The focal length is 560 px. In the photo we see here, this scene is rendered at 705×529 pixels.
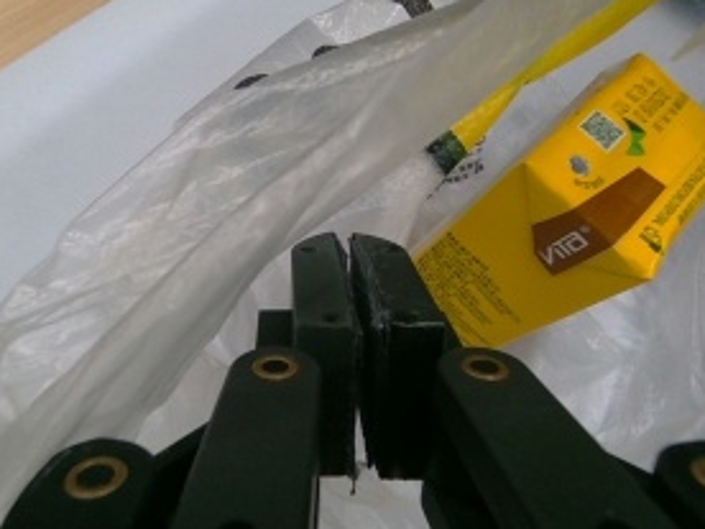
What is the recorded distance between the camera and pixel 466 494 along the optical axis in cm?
7.2

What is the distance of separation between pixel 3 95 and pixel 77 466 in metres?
0.219

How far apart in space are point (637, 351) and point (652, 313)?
0.022 meters

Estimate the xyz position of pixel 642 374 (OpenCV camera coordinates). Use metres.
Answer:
(0.124, 0.048, 0.254)

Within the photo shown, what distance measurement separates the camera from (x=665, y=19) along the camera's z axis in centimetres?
34.9

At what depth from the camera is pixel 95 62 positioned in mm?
237

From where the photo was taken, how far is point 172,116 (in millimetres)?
237

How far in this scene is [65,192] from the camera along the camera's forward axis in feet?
0.687

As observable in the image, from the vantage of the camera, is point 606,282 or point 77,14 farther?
point 77,14

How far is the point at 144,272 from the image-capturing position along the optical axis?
201 millimetres

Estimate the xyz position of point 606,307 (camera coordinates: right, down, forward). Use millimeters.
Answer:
(113, 20, 262)

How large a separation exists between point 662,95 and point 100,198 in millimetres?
190

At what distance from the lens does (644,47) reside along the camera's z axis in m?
0.334

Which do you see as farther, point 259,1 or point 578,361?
point 259,1

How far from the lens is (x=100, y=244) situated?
0.204m

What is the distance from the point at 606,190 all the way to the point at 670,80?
0.160 ft

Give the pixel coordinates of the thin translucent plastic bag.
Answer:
(169,208)

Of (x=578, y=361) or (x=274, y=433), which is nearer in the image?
(x=274, y=433)
